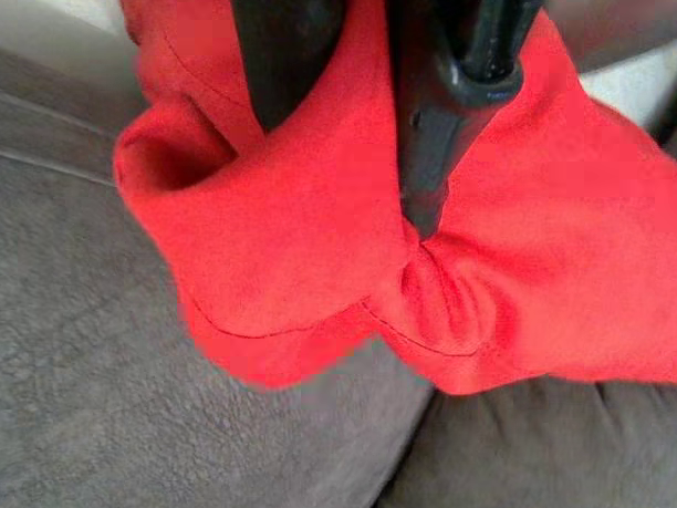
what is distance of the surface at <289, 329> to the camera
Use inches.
2.7
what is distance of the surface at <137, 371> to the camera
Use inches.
6.7
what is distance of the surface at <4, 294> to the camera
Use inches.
5.8
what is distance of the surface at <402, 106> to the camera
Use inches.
2.3
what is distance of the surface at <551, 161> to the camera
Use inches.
4.5
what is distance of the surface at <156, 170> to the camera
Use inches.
2.8
